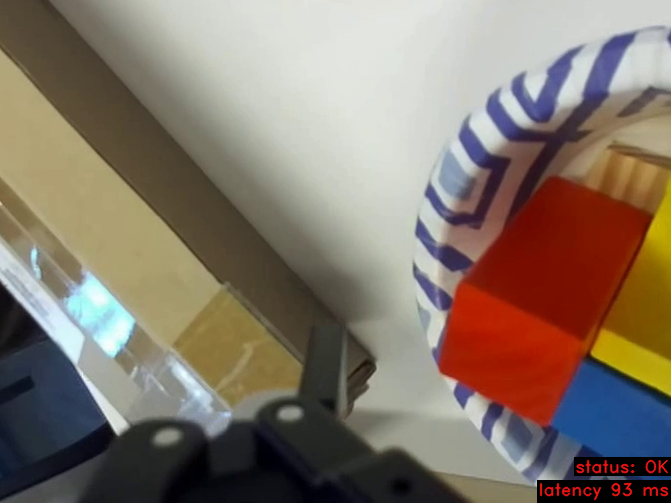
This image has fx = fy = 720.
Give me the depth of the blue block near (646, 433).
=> ~181 mm.
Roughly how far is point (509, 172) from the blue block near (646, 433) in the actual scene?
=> ~77 mm.
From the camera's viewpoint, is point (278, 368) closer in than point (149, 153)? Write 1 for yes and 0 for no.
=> 1
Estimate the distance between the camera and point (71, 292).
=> ~291 mm.
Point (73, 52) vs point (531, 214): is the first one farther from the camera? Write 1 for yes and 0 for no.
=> 1
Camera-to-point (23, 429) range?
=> ~3123 mm.
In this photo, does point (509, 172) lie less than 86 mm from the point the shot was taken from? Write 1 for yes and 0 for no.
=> 0
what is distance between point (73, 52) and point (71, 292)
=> ~94 mm.
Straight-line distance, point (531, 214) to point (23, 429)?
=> ~3334 mm.
